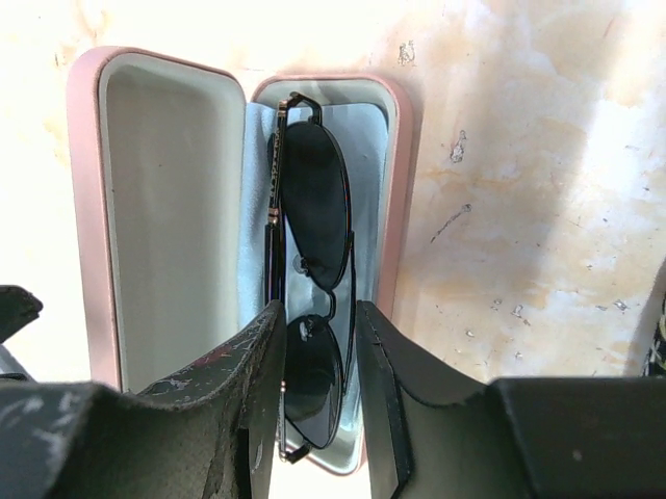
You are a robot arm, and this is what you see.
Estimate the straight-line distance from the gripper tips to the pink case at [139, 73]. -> roughly 3.8 inches
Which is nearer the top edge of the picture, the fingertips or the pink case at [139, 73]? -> the pink case at [139, 73]
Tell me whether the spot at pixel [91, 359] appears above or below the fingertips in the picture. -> below
